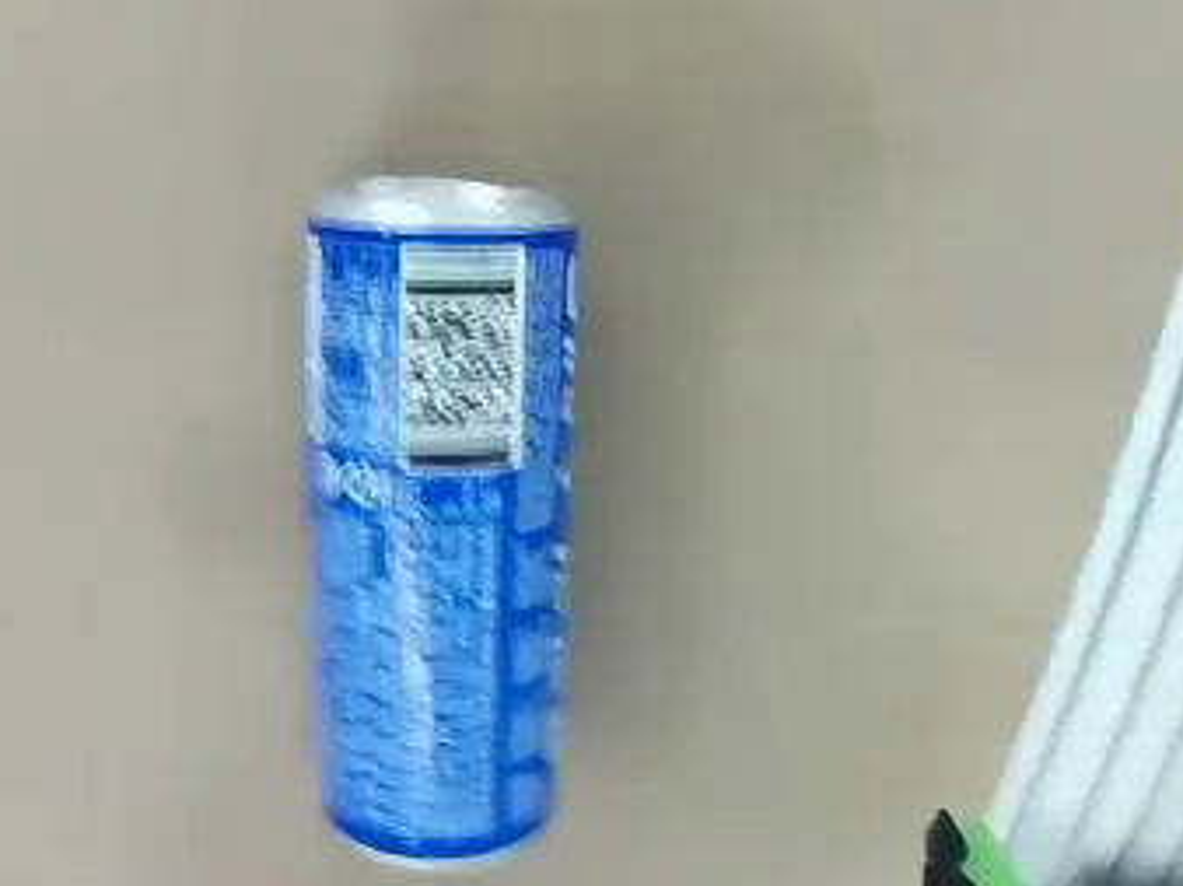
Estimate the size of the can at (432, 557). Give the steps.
Actual span: about 13.6 cm
Edges: (423, 866), (445, 180)
Apparent span = sqrt((445 - 423)^2 + (866 - 180)^2) = 686 px
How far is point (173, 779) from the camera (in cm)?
30.6
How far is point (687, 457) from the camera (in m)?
0.284
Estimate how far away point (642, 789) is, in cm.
31.1
